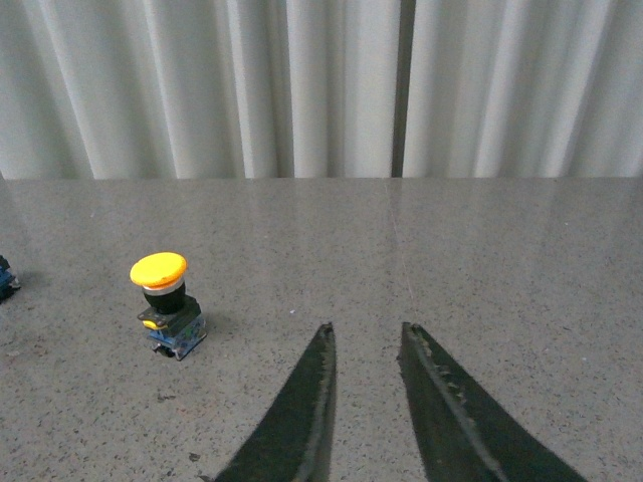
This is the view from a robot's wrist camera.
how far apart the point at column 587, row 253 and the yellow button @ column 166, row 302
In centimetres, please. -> Around 44 cm.
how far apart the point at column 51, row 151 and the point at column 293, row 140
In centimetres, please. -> Around 42 cm.
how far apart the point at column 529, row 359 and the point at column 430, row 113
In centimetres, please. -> Around 43 cm.
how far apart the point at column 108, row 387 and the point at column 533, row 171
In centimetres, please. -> Around 68 cm.
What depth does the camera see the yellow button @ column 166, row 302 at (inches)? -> Around 12 in.
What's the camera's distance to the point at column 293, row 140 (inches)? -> Around 26 in.
